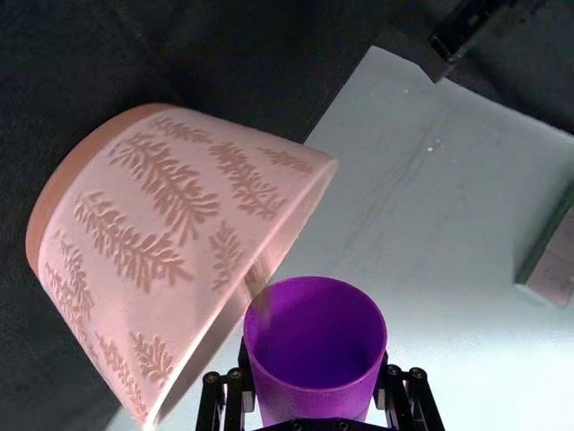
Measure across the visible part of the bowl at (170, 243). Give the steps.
True size ≈ 9.7 cm
Edge pixels: (78, 339), (235, 124)
Size in the image = √((235 − 78)² + (339 − 124)²) = 266 px
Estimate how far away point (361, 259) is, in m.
0.739
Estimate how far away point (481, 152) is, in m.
0.755
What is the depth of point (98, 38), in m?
0.106
